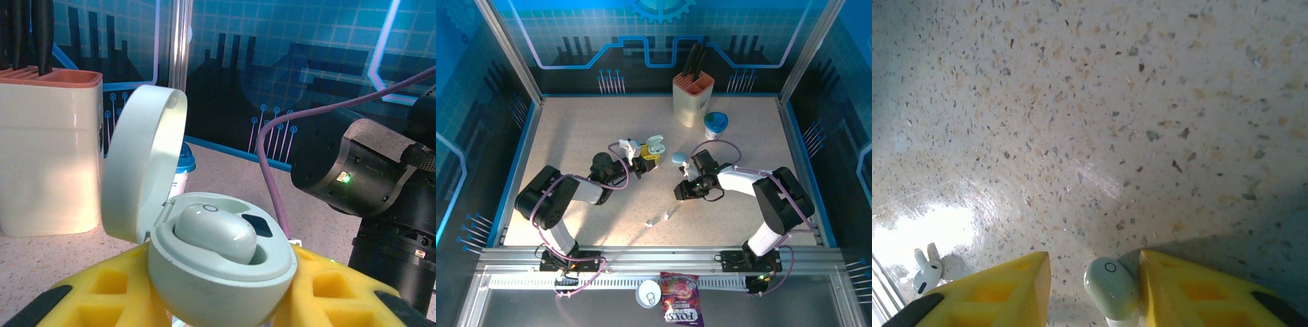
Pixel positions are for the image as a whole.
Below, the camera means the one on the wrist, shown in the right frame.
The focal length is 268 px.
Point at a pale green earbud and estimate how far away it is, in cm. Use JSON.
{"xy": [1110, 289], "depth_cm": 8.8}
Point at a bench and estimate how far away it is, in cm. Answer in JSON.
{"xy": [1110, 102], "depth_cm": 8.9}
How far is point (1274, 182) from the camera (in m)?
0.068
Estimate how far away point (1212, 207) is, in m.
0.077
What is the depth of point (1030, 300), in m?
0.068
